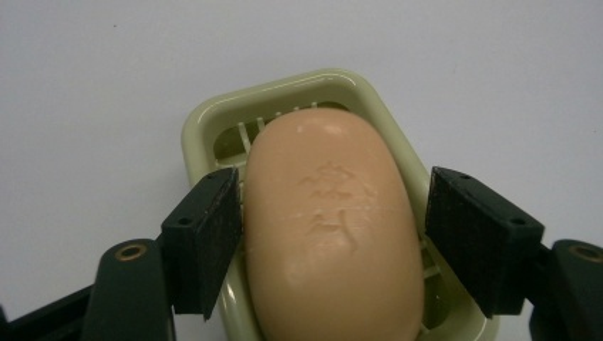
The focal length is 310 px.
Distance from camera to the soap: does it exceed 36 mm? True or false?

True

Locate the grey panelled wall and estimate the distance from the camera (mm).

Grey panelled wall not found

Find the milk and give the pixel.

No milk in this image

